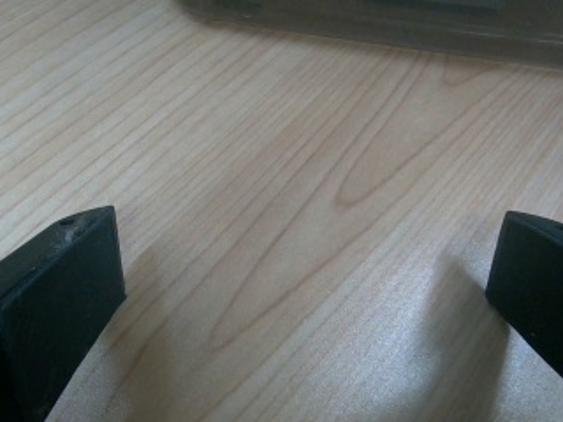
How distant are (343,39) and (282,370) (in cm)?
11.0

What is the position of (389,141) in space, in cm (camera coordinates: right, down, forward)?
(3.3, -2.1, 11.7)

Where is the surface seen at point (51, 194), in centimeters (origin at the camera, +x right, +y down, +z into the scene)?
(-6.5, -0.5, 10.5)

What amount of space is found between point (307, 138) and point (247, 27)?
0.052 m

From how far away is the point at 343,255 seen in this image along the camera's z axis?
10.1cm

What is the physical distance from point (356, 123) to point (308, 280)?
52mm

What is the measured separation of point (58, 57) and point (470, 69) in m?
0.141

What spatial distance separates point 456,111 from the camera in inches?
4.86

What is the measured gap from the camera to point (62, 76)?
0.403 feet

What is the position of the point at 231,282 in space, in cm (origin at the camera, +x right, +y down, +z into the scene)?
(-1.3, 1.8, 9.7)

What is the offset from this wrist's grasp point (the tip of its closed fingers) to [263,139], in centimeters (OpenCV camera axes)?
(-1.2, -2.8, 0.3)

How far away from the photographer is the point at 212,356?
3.52 inches

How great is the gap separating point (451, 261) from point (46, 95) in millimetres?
132

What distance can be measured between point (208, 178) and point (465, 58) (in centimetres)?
9.8

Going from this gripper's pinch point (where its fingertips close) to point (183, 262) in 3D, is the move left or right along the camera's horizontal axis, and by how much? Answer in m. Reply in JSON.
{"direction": "left", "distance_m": 0.032}

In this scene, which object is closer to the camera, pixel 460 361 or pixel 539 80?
pixel 460 361

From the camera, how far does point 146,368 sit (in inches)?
3.44

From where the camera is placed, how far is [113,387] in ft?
0.280

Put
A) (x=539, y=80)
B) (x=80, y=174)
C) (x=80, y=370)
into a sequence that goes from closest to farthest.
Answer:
(x=80, y=370), (x=80, y=174), (x=539, y=80)

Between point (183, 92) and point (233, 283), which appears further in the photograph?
point (183, 92)

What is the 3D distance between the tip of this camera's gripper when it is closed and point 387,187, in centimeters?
2.8

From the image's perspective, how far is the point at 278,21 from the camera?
0.136 metres

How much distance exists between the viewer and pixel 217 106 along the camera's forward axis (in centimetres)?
12.0

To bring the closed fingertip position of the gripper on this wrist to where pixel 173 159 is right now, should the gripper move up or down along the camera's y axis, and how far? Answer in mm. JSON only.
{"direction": "up", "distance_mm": 22}

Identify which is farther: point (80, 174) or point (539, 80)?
point (539, 80)

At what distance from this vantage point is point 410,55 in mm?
133

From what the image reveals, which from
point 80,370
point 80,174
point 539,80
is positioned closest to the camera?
point 80,370
